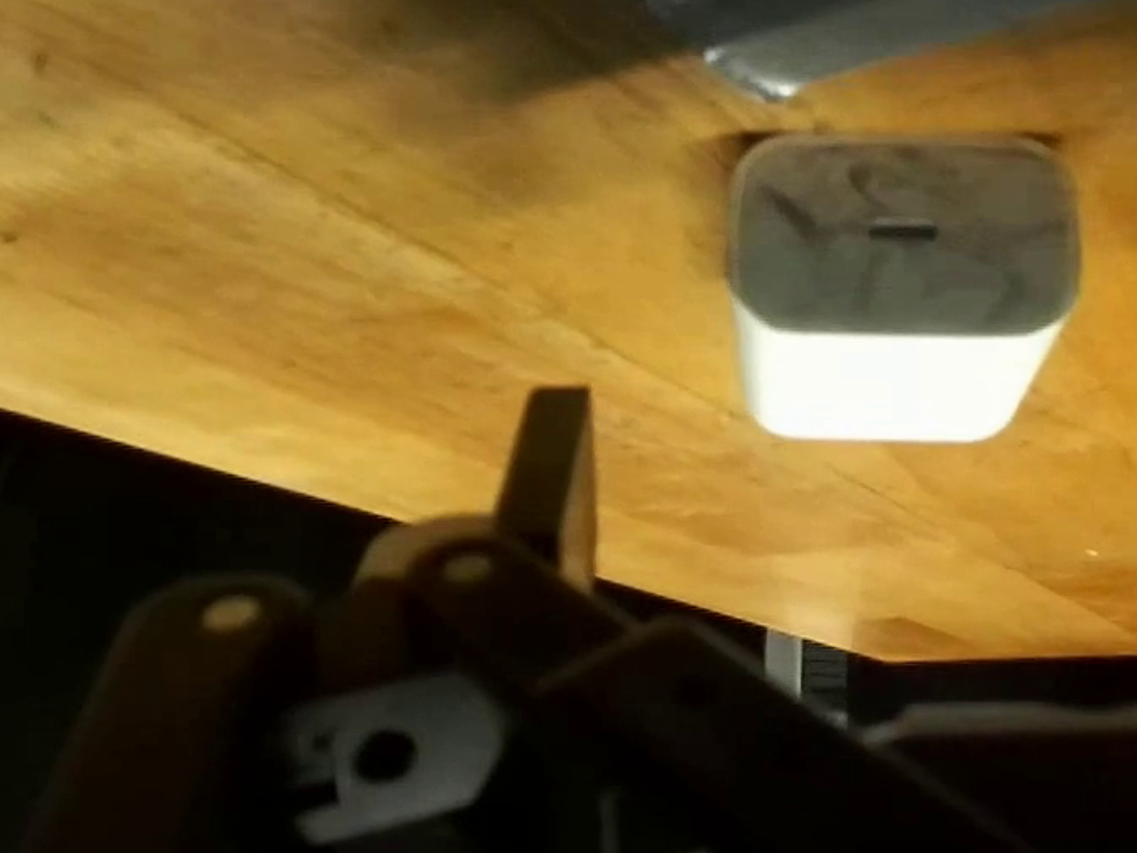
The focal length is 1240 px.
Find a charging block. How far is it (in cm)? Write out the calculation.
Position in the image: (904, 291)
Opposite edges: (730, 289), (1078, 289)
Apparent size = 1078 − 730 = 348 px
Physical size ≈ 4.1 cm
Depth = focal length × physical size ÷ apparent size = 1240 × 4.1 ÷ 348 = 14.6 cm
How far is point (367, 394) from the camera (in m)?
0.261
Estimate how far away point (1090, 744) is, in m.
0.092
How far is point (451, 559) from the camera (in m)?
0.111
